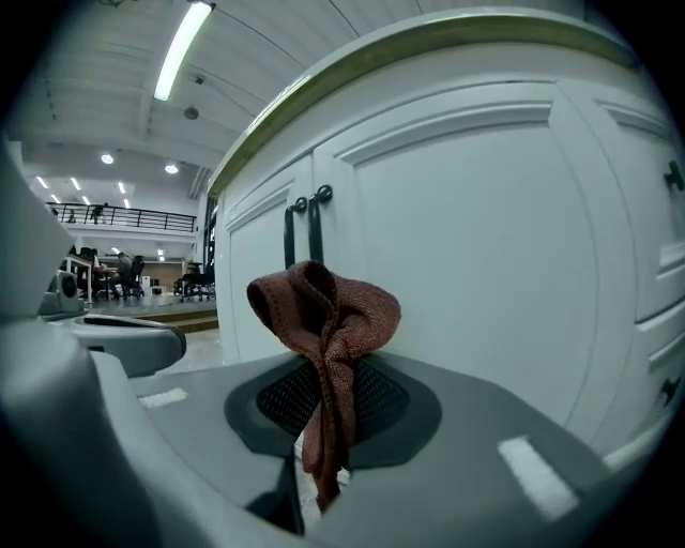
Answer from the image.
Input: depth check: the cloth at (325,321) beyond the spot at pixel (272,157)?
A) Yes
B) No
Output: B) No
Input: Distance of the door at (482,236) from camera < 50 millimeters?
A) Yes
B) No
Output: B) No
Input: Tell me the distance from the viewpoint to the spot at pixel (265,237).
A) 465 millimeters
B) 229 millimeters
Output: B) 229 millimeters
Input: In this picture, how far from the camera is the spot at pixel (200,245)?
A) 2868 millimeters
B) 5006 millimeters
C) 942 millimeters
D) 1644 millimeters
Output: B) 5006 millimeters
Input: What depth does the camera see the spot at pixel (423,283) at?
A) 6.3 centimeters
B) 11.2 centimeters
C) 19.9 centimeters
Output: B) 11.2 centimeters
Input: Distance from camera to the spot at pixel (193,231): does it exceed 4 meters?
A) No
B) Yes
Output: B) Yes
